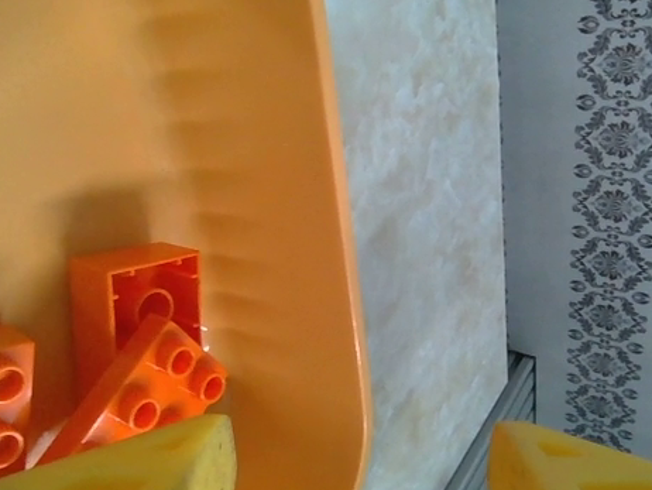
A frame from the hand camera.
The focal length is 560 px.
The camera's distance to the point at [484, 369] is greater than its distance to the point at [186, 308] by 0.299 metres.
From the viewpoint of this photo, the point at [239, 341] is 0.210 metres away.
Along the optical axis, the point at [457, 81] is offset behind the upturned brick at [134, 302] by 0.187 metres.
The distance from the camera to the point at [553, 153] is 0.461 metres.
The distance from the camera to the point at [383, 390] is 0.336 metres.
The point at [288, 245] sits 0.176 metres from the camera.
